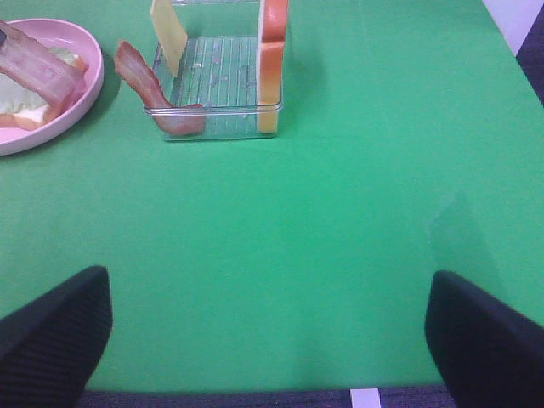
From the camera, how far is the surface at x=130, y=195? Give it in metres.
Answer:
0.393 metres
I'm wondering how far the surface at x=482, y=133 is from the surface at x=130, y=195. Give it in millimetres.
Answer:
336 millimetres
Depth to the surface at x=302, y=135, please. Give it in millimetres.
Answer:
423 millimetres
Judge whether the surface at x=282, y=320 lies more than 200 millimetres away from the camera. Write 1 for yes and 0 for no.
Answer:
1
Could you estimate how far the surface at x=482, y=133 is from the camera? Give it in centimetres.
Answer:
40.9 centimetres
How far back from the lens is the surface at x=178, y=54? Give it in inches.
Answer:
19.1 inches
